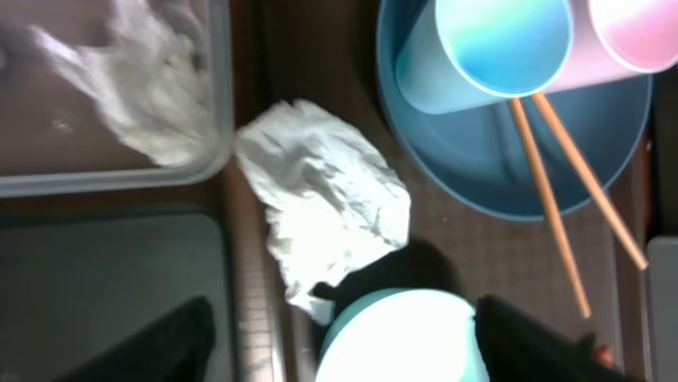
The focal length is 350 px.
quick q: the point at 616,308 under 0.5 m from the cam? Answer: yes
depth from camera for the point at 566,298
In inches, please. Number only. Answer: 11
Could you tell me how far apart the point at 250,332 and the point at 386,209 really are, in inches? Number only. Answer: 5
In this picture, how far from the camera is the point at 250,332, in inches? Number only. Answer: 9
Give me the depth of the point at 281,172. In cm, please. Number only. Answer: 20
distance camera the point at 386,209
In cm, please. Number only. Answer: 23
